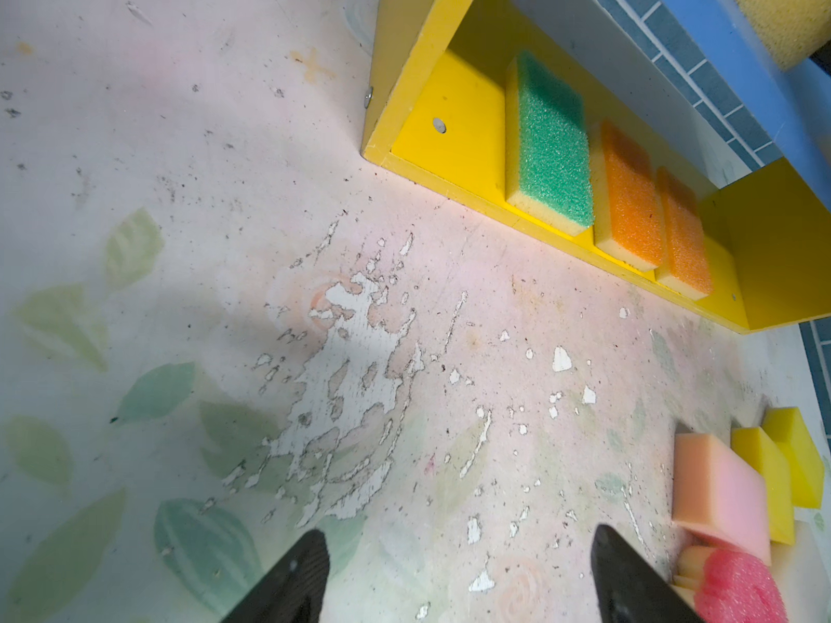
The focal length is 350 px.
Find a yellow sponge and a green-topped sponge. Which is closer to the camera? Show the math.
Yellow sponge: at (782, 424), depth ≈ 41.3 cm
Green-topped sponge: at (547, 135), depth ≈ 24.9 cm
Depths: 24.9 < 41.3
Closer: green-topped sponge
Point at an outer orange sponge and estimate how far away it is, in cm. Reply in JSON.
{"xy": [682, 273], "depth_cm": 32.6}
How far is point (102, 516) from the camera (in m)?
0.117
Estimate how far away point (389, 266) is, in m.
0.197
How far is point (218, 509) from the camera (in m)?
0.134
